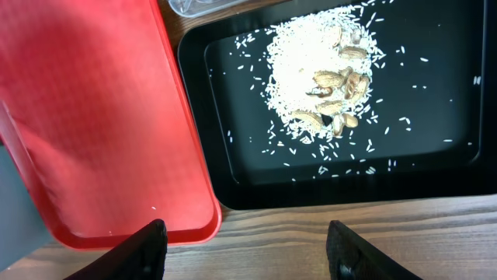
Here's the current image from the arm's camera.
Horizontally, the black tray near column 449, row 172 is offset from the gripper to the right.
Looking through the camera, the black tray is about 24.2 cm away.
